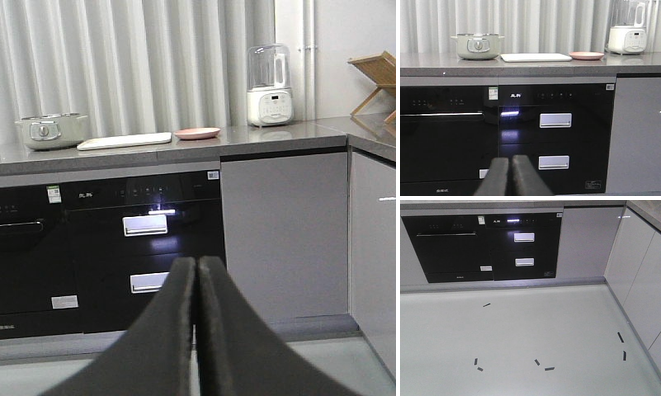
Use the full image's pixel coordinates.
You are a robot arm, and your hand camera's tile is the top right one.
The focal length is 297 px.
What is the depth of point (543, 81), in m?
1.45
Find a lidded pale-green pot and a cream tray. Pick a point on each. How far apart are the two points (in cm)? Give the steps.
Lidded pale-green pot: pixel (477, 46), depth: about 157.1 cm
Cream tray: pixel (536, 57), depth: about 169.3 cm
Offset across the image: about 32.3 cm
Depth offset = 169.3 - 157.1 = 12.2 cm
Total distance = sqrt(offset across the image^2 + depth offset^2) = sqrt(32.3^2 + 12.2^2) = 34.5 cm
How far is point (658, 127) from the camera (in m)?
1.57
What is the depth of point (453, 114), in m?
1.45
